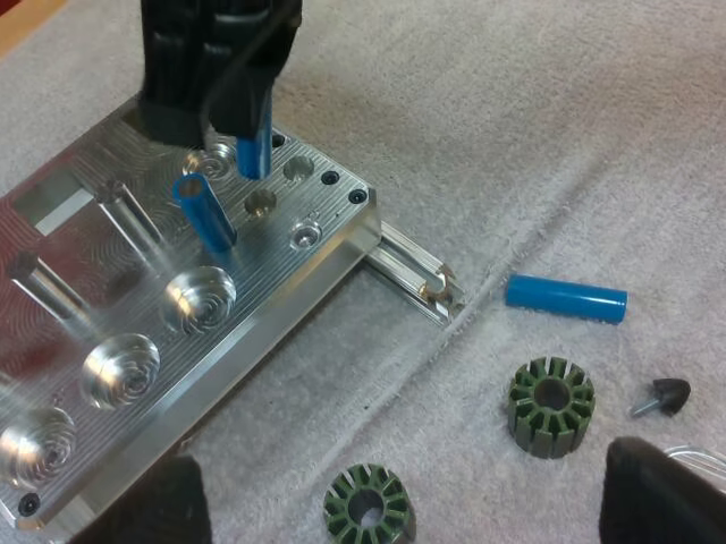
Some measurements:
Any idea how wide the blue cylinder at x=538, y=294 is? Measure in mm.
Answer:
18
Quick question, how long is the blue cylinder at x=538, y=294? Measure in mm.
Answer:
64
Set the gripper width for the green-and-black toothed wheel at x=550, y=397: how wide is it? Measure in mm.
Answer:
39
